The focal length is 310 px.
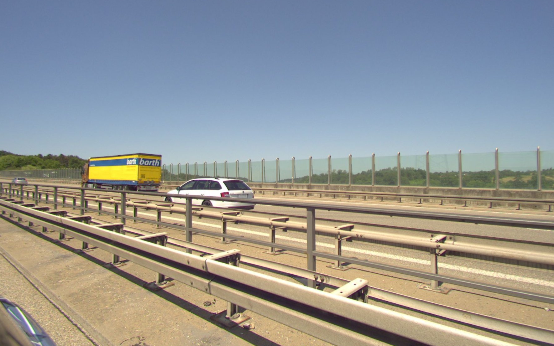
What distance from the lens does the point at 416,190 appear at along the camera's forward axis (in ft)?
73.0

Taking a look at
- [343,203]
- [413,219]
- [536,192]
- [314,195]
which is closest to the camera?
[314,195]

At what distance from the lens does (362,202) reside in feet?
75.7

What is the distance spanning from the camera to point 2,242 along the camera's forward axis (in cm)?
642

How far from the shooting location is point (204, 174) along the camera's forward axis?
127 feet

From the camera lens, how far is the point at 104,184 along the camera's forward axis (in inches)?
1450

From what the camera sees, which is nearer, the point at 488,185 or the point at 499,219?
the point at 499,219

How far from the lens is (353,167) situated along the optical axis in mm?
25624

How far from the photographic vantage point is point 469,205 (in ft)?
66.2

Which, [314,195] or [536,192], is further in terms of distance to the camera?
[536,192]

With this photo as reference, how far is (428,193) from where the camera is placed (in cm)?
2174

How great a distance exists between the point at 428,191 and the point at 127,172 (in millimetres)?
28685

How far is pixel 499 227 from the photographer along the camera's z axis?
10524mm

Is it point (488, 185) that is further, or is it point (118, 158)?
point (118, 158)

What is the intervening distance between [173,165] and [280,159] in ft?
35.6

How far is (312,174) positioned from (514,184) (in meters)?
14.5

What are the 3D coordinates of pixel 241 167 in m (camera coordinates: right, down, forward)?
(-3.98, -0.56, 34.57)

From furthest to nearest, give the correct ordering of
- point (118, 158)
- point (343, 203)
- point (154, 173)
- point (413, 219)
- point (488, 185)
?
1. point (118, 158)
2. point (154, 173)
3. point (488, 185)
4. point (413, 219)
5. point (343, 203)

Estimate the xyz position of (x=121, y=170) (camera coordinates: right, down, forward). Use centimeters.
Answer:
(-1709, -27, 3416)

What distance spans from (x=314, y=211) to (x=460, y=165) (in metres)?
16.4

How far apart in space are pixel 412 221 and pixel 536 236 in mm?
3859

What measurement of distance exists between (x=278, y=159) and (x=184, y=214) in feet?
75.9

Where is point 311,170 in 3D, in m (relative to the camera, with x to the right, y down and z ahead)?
(3.15, -0.26, 28.17)
